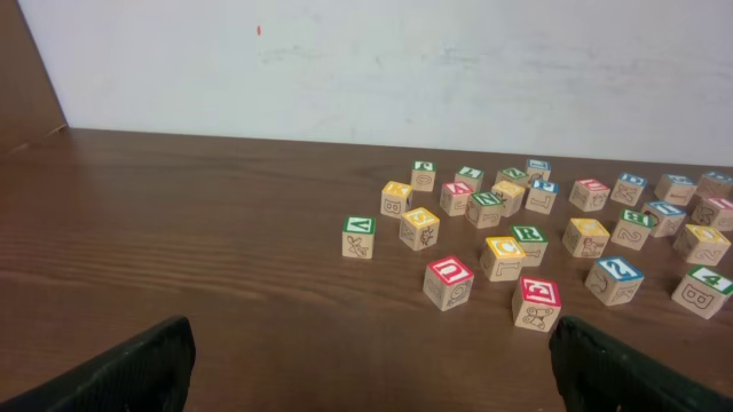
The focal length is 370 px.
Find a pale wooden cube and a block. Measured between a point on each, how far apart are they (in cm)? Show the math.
Pale wooden cube: at (703, 291), depth ≈ 31.6 cm
Block: at (449, 276), depth ≈ 31.2 cm
Gap across the image ≈ 22.0 cm
Depth gap = 31.6 - 31.2 = 0.4 cm
Total distance = √(gap across the image² + depth gap²) = √(22.0² + 0.4²) = 22.0 cm
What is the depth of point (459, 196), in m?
0.428
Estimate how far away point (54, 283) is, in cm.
32.7
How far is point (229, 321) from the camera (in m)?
0.300
